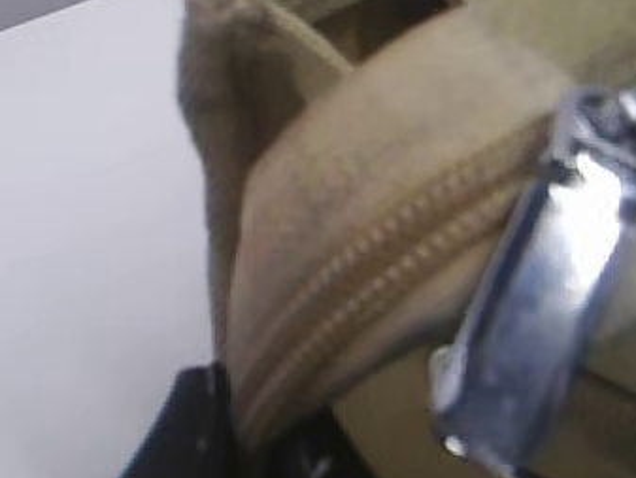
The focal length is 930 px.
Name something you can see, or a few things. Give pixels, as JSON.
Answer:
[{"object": "zipper", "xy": [378, 265]}]

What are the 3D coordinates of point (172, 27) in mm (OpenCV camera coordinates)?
(-69, -102, 437)

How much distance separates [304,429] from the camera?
0.099m

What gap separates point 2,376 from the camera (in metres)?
0.290

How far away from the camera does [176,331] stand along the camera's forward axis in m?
0.311

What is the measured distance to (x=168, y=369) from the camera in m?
0.300

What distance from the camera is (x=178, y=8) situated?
17.67 inches

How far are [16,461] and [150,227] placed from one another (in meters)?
0.104

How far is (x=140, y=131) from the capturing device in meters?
0.381

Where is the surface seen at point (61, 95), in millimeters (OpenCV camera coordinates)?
(-111, -62, 392)

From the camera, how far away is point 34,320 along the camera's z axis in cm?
30.7

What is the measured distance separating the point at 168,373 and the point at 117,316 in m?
0.029

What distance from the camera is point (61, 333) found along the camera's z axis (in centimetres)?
30.4

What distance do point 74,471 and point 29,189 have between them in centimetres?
12.4

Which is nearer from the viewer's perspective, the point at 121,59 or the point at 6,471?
the point at 6,471

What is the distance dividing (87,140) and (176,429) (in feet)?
0.959
